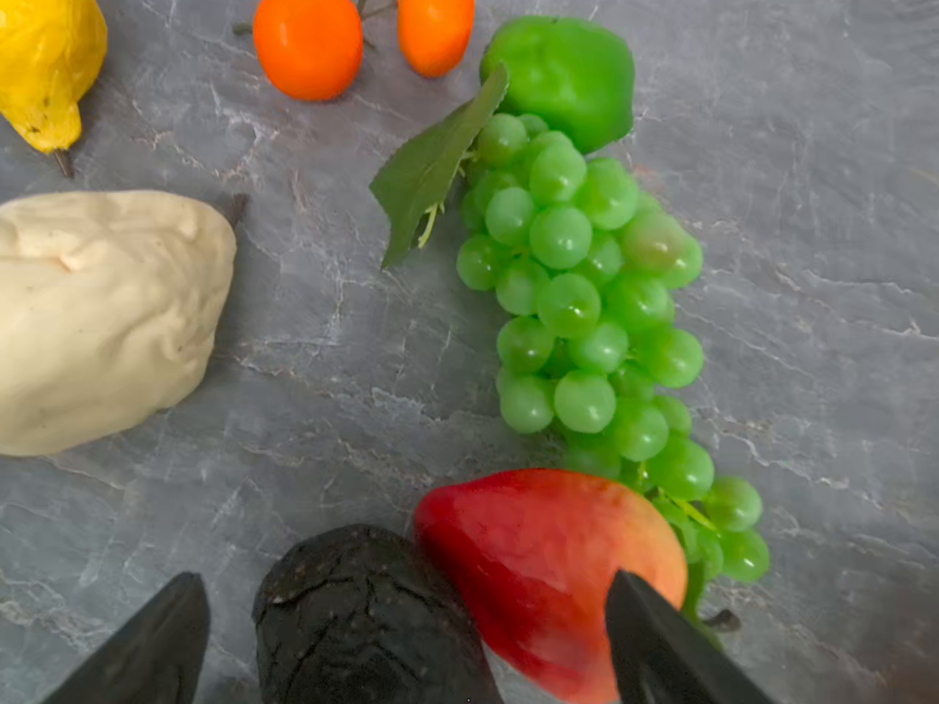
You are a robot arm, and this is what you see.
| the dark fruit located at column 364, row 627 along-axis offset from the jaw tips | 12 millimetres |
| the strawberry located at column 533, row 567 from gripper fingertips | 48 millimetres |
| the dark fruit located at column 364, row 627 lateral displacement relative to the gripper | left 10 millimetres |
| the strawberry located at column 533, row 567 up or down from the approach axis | down |
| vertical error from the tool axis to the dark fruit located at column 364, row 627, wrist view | down 26 millimetres |
